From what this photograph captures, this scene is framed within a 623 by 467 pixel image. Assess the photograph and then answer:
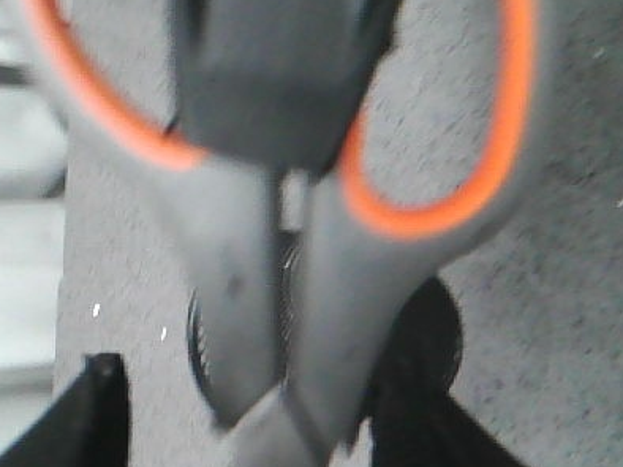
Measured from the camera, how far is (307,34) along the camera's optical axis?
8.9cm

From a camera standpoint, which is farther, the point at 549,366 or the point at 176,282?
the point at 176,282

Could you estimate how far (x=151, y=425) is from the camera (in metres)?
0.500

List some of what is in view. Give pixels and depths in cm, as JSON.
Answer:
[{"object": "scissors", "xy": [269, 273], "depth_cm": 10.5}]

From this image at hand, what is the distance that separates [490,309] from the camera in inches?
14.31

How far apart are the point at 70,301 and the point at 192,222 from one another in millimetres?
499

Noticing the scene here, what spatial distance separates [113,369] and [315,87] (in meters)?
0.046

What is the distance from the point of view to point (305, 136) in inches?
3.78

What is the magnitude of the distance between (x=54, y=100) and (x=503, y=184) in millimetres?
60

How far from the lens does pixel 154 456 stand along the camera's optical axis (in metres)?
0.494

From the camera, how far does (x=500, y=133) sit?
0.101 m

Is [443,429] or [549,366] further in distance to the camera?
[549,366]

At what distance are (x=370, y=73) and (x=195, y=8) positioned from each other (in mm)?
22

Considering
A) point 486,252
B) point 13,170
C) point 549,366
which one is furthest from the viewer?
point 13,170

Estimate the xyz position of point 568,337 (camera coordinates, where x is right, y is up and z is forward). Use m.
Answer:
(0.107, -0.043, 0.341)

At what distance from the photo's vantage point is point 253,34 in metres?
0.089

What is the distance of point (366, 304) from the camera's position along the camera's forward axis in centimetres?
10.8

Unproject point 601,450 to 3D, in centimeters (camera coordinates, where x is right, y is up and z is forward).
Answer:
(11.5, -8.6, 32.8)
